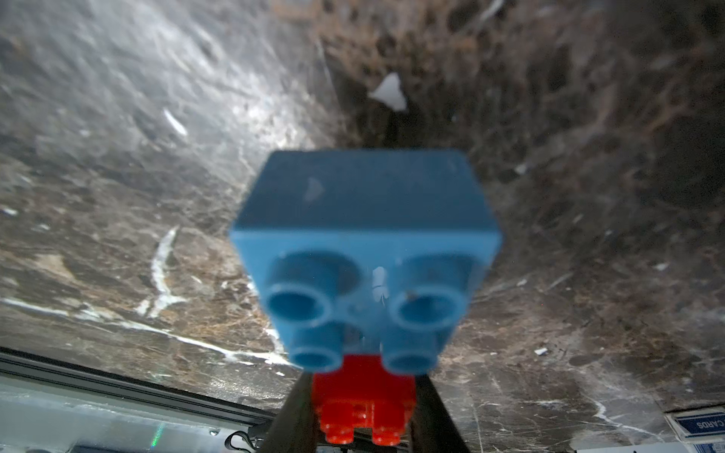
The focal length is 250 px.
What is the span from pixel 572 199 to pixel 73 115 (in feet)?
0.426

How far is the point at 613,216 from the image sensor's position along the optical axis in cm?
7.5

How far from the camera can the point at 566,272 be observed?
0.305ft

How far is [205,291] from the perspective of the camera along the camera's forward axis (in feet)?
0.358

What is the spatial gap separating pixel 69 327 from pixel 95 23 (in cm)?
16.2

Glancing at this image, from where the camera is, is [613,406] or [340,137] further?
[613,406]

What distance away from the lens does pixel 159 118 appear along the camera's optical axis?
6.0cm

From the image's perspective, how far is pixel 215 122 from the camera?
6.0 centimetres

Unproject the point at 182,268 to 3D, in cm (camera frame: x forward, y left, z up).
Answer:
(9.8, 6.8, -1.3)

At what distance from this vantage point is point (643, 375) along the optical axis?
0.155 m

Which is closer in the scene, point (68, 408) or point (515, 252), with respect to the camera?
point (515, 252)

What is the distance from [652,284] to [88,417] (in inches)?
16.07

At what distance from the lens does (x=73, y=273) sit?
0.103m

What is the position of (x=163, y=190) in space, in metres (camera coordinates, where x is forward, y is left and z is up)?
(0.074, 0.057, 0.011)

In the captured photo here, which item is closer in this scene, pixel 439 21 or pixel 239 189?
pixel 439 21

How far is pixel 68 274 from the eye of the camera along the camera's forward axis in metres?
0.104
